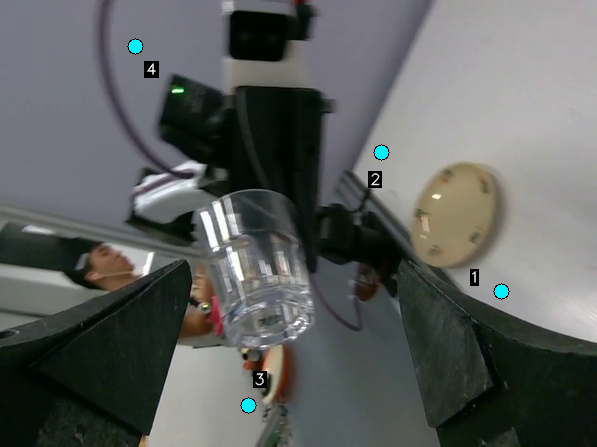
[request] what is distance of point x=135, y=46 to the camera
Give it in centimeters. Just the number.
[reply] 66.7
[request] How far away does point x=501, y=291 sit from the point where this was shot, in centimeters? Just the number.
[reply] 42.2
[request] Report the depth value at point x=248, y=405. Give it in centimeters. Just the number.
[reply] 287.9
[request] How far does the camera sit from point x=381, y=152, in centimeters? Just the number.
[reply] 76.3
